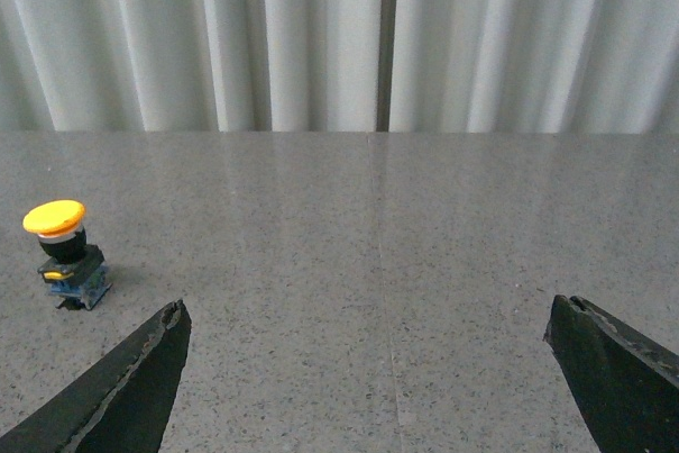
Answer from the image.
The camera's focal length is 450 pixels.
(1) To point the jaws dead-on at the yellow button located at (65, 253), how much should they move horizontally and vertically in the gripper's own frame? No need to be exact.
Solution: 189 mm to the left, then 113 mm down.
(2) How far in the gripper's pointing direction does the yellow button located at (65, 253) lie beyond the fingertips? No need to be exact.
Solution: About 180 mm.
